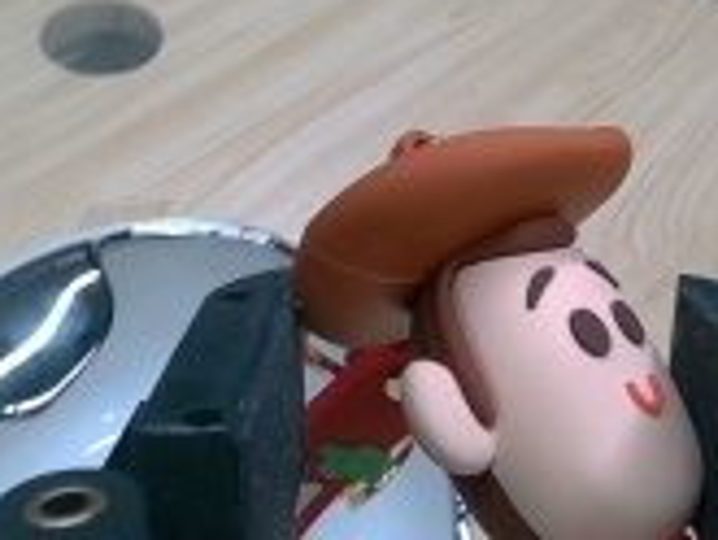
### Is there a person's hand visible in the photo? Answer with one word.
No

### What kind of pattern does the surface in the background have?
Light wood grain

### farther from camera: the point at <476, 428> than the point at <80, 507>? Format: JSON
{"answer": true}

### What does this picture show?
A toy figure with a brown-orange hat sits between dark gripper jaws, with a shiny metallic object and a light wooden surface behind it.

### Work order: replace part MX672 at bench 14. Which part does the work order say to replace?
The work order says to replace part MX672.

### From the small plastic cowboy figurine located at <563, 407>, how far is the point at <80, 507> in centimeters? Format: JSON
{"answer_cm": 4.7}

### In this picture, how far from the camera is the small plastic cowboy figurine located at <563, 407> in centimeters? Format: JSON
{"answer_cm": 9.4}

